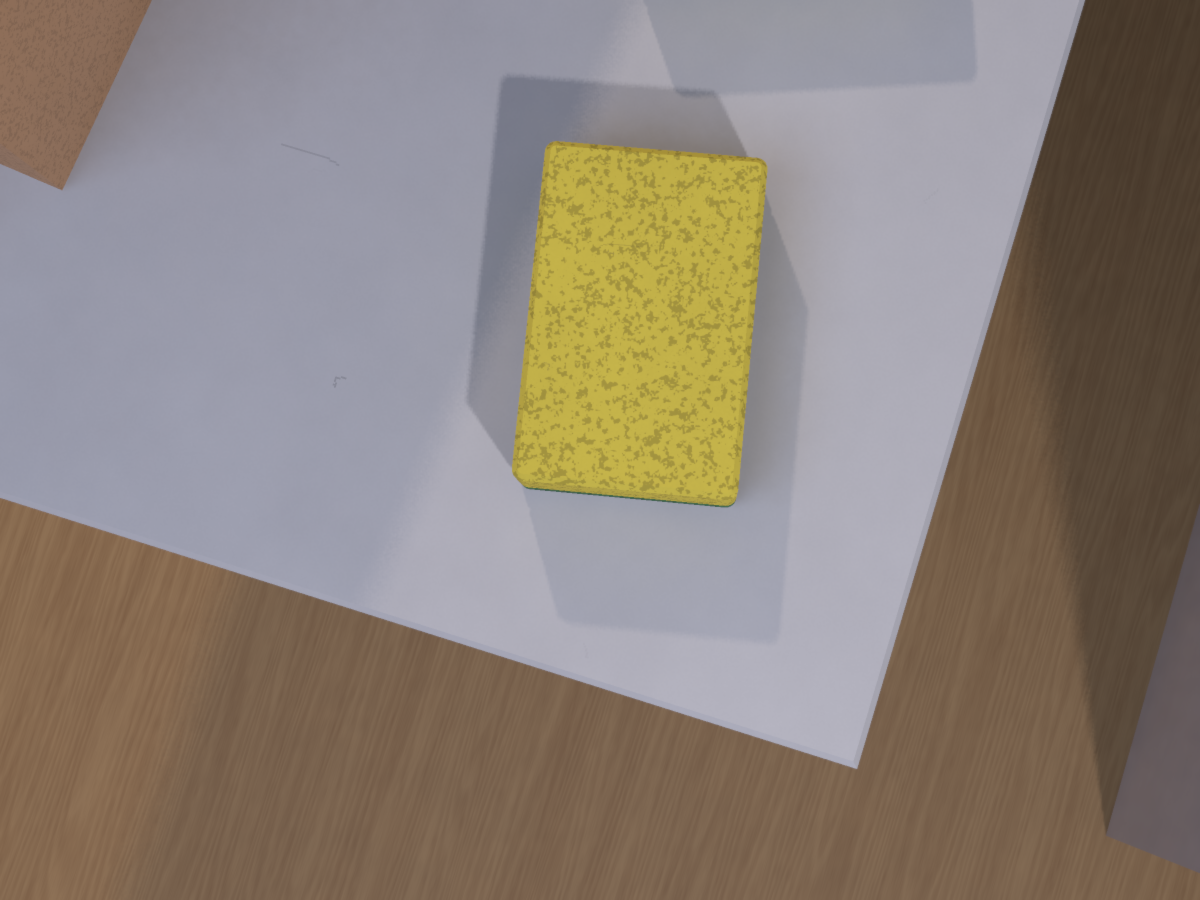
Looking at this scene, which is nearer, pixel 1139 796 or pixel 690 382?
pixel 690 382

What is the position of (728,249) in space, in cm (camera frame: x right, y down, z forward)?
(4.0, -6.3, 60.5)

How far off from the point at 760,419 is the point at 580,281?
3.01 inches

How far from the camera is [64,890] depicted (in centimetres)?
143.0

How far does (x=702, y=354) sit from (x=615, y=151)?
0.232 feet

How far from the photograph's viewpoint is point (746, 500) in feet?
2.060

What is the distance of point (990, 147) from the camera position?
63.7 cm

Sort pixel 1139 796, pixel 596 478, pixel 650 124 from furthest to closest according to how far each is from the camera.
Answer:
pixel 1139 796, pixel 650 124, pixel 596 478

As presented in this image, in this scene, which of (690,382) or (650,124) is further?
(650,124)

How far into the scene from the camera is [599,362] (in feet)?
1.979

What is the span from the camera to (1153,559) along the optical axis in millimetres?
1418

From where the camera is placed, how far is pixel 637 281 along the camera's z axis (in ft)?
1.987

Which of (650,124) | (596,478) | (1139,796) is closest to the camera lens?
(596,478)

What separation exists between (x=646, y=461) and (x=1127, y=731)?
909 mm

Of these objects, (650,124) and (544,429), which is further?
(650,124)

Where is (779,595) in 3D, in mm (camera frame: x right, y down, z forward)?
(58, 47, 624)

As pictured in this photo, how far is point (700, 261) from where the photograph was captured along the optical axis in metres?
0.605

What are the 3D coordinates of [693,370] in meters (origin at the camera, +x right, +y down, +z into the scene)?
(0.029, -0.025, 0.601)

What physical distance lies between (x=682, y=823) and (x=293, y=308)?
0.851m

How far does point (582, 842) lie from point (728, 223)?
887mm

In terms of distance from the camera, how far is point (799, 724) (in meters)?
0.619

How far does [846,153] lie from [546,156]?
102 mm

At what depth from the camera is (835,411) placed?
2.066 feet
